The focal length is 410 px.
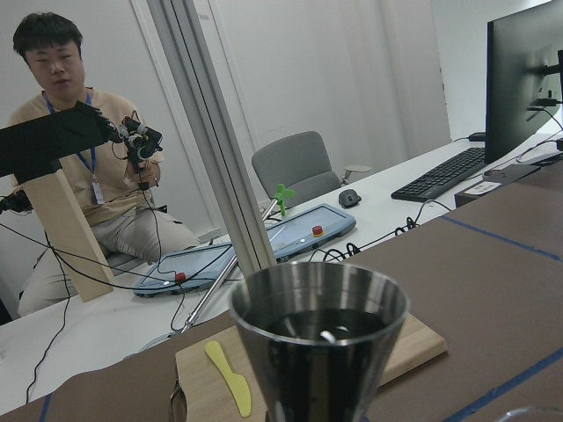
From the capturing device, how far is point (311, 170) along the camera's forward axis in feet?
7.33

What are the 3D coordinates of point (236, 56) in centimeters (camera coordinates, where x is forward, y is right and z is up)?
(251.8, -28.1, 96.5)

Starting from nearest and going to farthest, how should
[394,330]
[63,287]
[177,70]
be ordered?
[394,330] < [177,70] < [63,287]

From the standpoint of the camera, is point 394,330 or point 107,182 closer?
point 394,330

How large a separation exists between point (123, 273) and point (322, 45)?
80.59 inches

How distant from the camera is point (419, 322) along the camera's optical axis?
0.55 m

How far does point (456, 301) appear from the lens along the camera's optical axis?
0.59m

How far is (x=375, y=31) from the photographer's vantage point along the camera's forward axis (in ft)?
8.14

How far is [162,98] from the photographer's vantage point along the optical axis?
2.42 metres

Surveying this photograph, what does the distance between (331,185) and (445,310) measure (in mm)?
1653

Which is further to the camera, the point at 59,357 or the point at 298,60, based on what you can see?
the point at 298,60

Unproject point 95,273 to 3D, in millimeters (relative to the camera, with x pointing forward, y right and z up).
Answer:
(1236, -563, -183)

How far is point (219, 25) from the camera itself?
2.44m

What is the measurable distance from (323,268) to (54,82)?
1.59m

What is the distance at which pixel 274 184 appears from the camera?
84.54 inches

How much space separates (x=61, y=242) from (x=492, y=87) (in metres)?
1.19

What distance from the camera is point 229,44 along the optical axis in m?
2.49

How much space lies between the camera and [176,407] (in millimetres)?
552

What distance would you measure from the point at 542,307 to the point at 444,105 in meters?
2.03

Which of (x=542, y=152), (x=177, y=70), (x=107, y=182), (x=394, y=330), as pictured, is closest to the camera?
(x=394, y=330)

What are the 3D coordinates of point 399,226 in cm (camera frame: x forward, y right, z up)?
(111.5, 32.1, -3.6)

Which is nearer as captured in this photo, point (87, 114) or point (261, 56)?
point (87, 114)

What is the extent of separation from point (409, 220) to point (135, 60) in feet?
6.54
